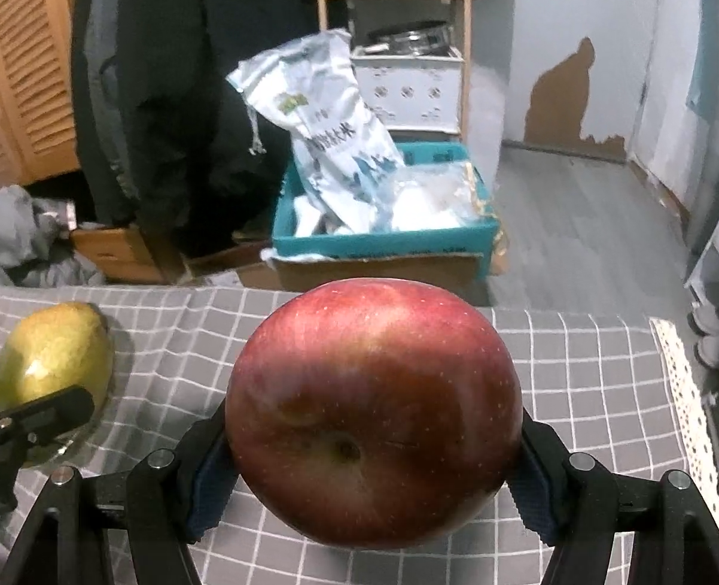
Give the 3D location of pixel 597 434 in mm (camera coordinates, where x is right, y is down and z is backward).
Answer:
(234, 141, -290)

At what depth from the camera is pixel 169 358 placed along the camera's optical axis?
0.368 meters

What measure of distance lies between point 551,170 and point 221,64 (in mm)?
1359

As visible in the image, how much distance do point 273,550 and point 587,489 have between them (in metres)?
0.288

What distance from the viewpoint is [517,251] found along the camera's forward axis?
1.024 metres

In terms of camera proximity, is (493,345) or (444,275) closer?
(493,345)

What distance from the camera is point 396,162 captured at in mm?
659

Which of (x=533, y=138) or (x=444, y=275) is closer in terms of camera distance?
(x=444, y=275)

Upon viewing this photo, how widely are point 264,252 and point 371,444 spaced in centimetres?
55.1

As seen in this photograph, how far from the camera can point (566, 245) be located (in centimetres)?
102.9

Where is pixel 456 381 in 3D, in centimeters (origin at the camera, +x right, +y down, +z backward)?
(2.0, 1.9, -7.4)

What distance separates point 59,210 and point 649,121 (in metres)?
2.336

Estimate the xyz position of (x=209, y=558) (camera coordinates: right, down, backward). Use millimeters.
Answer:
(-132, 229, -239)

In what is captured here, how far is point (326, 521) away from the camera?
75 mm

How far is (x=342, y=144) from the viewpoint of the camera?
23.07 inches

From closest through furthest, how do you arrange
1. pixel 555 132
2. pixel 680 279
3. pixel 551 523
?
1. pixel 551 523
2. pixel 680 279
3. pixel 555 132

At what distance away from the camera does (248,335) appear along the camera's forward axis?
400 mm

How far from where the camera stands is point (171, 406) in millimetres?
330

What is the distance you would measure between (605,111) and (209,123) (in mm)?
1634

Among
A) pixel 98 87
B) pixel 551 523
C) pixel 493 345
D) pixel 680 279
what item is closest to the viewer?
pixel 551 523

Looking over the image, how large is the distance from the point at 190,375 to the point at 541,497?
366 mm

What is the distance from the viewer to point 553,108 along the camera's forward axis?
132.8cm

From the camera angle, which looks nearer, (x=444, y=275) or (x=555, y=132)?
(x=444, y=275)
